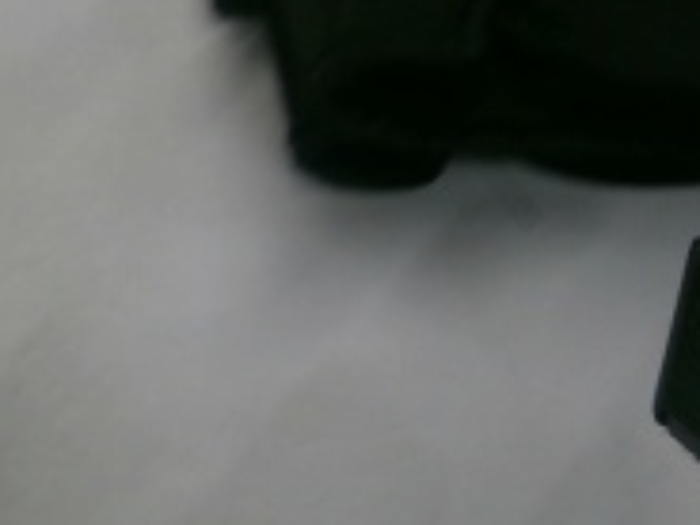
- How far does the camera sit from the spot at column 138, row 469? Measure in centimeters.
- Depth: 11.4 centimeters.
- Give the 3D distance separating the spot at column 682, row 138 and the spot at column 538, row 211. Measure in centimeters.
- About 2.8 centimeters apart.
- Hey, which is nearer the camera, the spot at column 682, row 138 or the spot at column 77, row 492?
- The spot at column 77, row 492.
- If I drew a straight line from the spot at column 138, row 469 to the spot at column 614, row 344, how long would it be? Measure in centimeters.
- I'd say 7.9 centimeters.
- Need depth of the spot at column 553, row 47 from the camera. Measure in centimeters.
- Close to 12.2 centimeters.
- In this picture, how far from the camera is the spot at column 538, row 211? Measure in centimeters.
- Around 15.1 centimeters.
